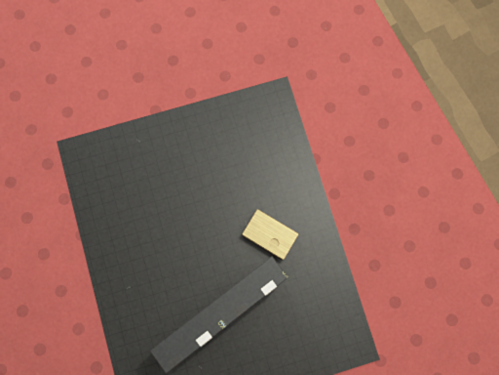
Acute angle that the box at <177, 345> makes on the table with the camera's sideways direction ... 38 degrees
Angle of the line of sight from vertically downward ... 10 degrees
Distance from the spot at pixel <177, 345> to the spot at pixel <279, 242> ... 0.186 metres
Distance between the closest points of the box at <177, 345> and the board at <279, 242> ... 0.009 metres
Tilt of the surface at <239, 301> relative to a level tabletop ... 0 degrees
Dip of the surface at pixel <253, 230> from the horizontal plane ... 0 degrees
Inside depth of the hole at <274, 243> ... 0.004 metres
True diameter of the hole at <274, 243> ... 0.013 metres
